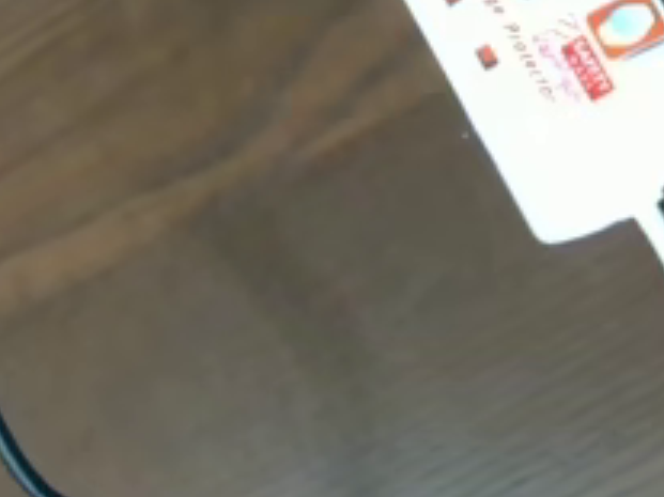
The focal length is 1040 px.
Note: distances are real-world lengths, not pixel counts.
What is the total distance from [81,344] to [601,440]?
0.575ft

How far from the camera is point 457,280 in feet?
1.08

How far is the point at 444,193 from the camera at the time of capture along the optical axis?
0.33 m

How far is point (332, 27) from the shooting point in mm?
339

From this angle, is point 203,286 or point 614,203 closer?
point 614,203

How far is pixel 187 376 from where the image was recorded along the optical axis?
13.74 inches

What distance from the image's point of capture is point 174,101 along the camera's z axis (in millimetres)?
351

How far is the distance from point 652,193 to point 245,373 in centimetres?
14.2

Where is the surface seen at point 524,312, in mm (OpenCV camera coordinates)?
(61, 20, 324)

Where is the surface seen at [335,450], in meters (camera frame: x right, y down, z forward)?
(0.002, 0.066, 0.337)

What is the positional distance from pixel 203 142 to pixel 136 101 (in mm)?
28

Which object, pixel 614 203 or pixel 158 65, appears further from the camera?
pixel 158 65

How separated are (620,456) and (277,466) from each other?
0.11m

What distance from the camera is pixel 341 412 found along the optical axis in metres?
0.34

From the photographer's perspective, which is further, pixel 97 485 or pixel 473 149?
pixel 97 485

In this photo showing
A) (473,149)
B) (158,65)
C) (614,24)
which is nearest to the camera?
(614,24)

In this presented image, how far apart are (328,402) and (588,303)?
0.292ft

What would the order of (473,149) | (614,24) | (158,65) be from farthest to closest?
1. (158,65)
2. (473,149)
3. (614,24)

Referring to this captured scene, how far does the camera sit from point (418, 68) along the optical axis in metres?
0.33

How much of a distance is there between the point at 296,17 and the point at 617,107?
0.363 feet

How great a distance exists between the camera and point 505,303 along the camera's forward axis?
12.82 inches

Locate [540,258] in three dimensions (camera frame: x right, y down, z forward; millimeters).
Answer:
(66, 3, 323)

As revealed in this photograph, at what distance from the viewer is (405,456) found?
0.33 meters
